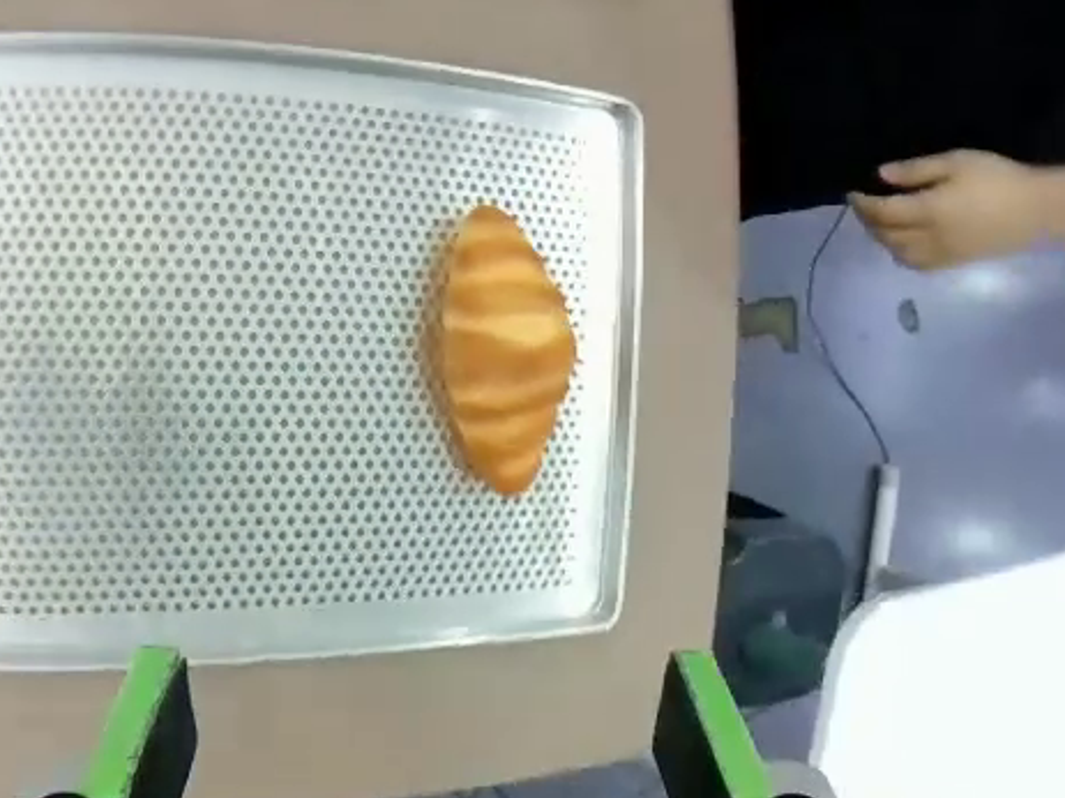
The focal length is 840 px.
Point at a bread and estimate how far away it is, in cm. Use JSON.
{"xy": [505, 342], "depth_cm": 39.2}
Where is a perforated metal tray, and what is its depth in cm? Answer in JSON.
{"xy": [153, 423], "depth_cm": 38.7}
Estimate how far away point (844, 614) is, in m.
1.759
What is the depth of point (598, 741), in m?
0.495
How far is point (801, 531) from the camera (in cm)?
116.3
